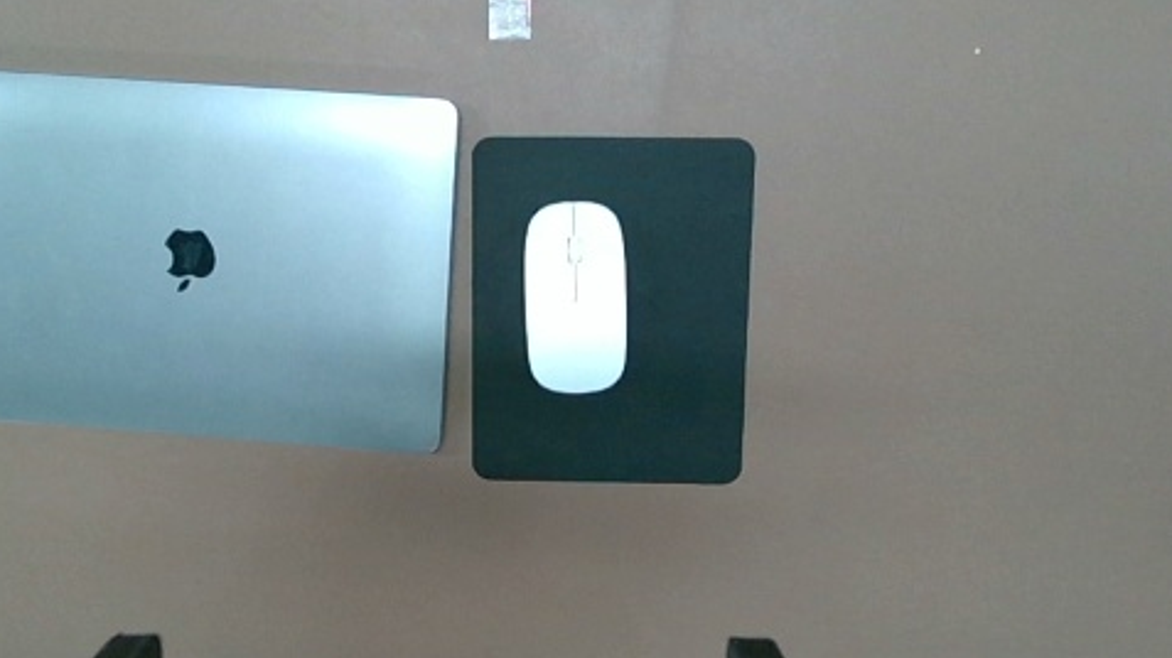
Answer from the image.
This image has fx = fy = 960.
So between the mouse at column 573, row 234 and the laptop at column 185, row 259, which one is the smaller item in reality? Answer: mouse
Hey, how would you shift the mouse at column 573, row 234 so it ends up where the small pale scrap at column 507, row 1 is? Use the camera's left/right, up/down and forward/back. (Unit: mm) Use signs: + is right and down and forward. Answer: -39, -132, -15
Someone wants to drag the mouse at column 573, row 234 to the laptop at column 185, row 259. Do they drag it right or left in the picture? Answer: left
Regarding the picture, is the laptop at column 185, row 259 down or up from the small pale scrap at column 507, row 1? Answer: down
